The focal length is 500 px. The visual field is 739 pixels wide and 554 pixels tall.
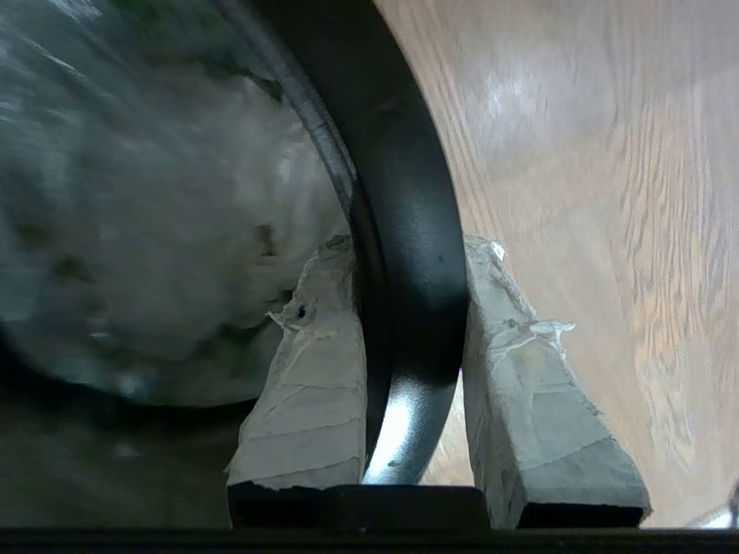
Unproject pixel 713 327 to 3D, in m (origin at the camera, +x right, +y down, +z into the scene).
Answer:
(0.511, 0.075, 0.736)

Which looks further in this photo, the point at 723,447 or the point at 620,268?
the point at 723,447

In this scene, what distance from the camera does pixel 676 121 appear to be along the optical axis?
59.9 centimetres

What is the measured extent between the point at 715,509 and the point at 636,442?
0.955 ft

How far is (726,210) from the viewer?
2.168 feet

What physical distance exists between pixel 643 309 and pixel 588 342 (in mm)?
89

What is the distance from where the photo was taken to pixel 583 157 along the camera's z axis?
59.5 cm

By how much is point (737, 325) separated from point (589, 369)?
0.248 meters

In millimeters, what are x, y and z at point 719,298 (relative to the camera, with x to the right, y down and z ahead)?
(506, 32, 717)

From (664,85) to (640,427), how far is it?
20.11 inches

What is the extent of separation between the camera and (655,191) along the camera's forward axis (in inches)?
24.73

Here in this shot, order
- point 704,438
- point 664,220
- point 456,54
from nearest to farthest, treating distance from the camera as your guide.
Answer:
point 456,54, point 664,220, point 704,438

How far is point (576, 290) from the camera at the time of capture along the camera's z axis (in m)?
0.659

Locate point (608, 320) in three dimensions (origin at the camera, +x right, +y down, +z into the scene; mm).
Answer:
(331, 60, 688)

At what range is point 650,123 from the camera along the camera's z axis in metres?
0.595

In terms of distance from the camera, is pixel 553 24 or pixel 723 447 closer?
pixel 553 24

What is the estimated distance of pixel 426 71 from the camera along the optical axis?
1.738ft

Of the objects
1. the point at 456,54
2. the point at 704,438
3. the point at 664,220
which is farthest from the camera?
the point at 704,438

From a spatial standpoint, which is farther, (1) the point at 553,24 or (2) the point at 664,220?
(2) the point at 664,220

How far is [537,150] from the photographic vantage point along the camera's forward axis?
58.7 centimetres

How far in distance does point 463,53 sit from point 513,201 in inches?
7.06

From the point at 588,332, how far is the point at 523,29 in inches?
15.75

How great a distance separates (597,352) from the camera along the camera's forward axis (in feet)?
2.315
